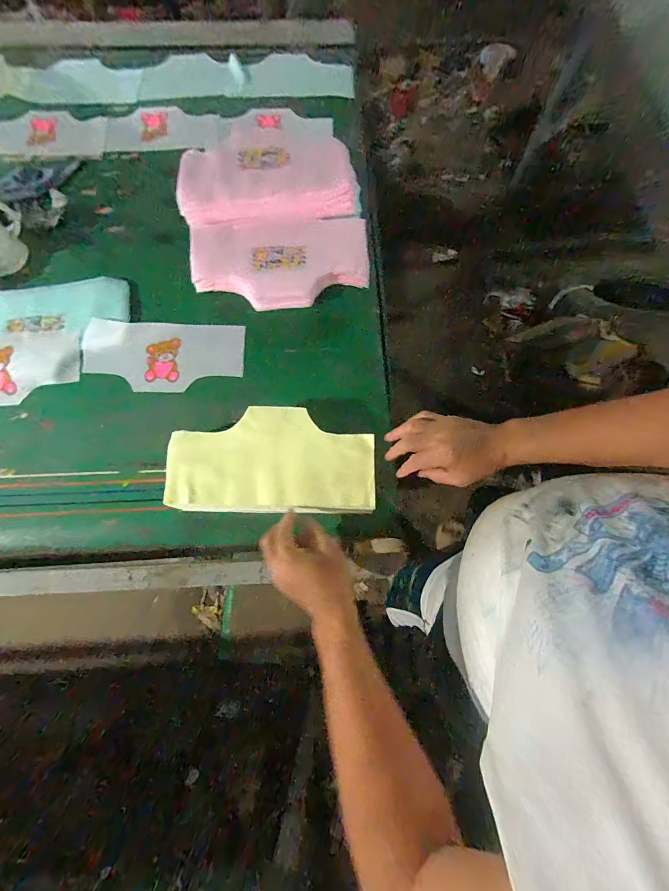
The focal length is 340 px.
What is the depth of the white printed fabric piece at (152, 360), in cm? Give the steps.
Edges: (82, 353), (243, 362)
Physical size ~ 29.2 cm
Size in the image = sqrt((243 - 82)**2 + (362 - 353)**2) = 161 px
Distance from the camera = focal length * physical size / size in the image = 340 * 29.2 / 161 = 61.7 cm
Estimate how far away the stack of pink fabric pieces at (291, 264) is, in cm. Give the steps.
Edges: (189, 266), (368, 261)
Physical size ~ 34.4 cm
Size in the image = sqrt((368 - 189)**2 + (266 - 261)**2) = 179 px
Distance from the camera = focal length * physical size / size in the image = 340 * 34.4 / 179 = 65.3 cm
